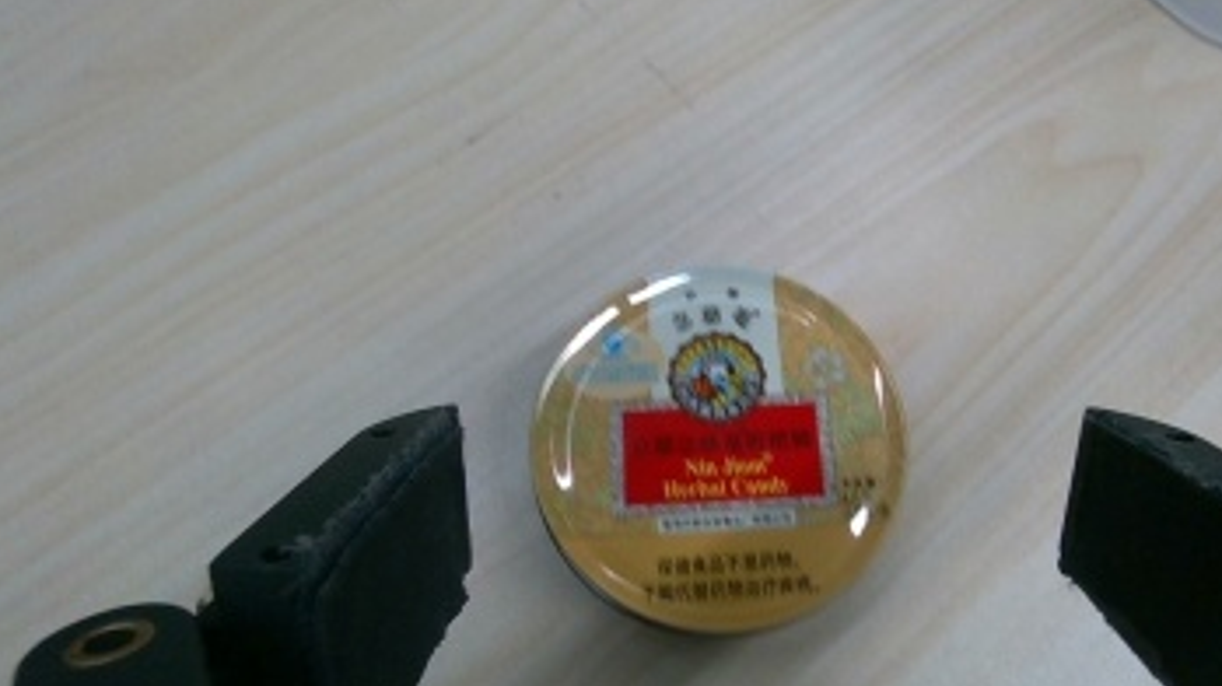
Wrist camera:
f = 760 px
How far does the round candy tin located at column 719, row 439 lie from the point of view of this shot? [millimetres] Its depth is about 140 millimetres.
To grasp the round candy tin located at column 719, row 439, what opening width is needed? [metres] Approximately 0.067 metres.
